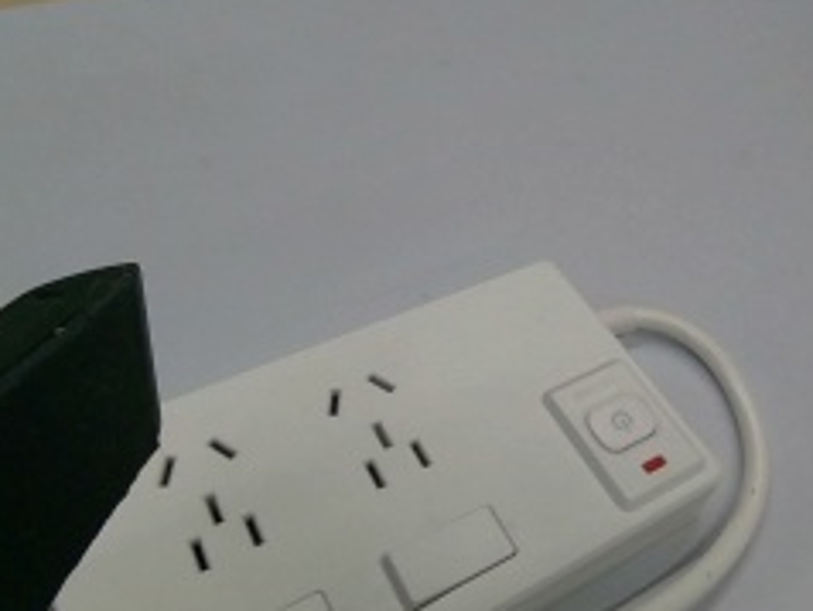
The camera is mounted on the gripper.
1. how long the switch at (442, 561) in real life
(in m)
0.028
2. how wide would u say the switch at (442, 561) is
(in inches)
0.5
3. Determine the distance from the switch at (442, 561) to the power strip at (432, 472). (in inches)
0.9
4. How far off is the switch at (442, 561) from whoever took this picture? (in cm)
17.0
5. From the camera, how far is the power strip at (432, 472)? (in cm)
18.5
